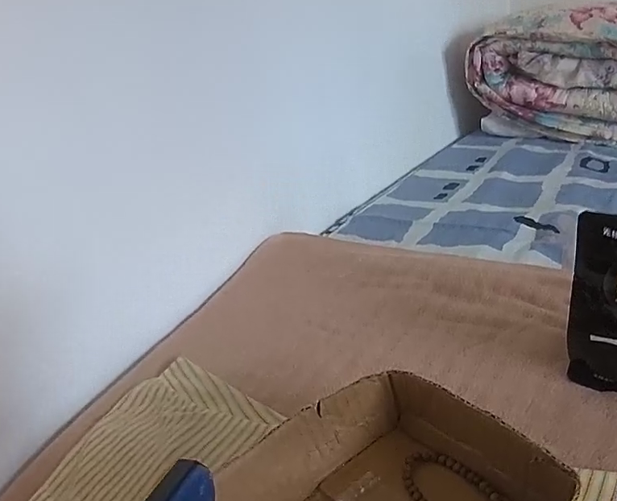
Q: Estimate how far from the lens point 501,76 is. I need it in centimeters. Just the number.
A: 99.6
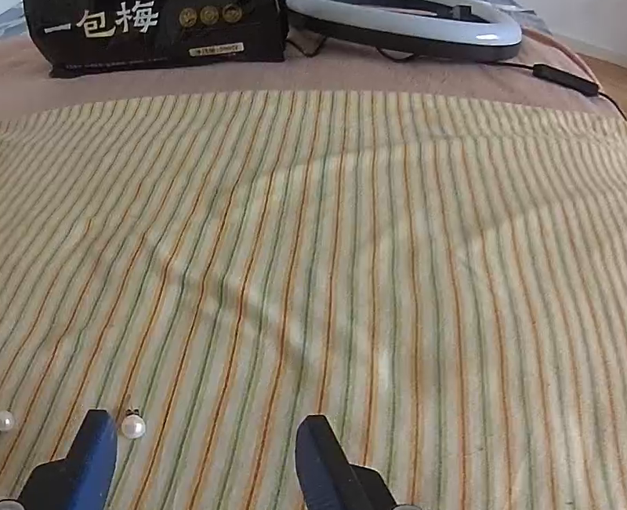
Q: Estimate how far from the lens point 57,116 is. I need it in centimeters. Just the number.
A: 32.3
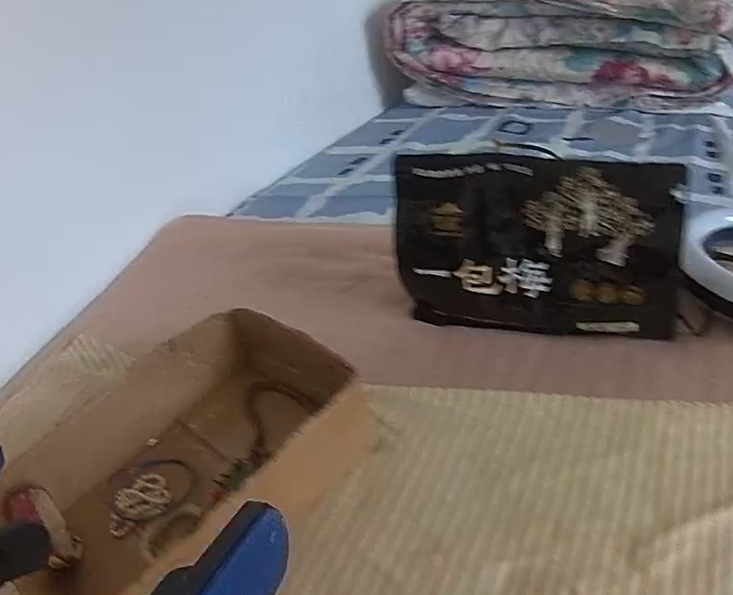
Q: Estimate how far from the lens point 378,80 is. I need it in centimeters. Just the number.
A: 124.5
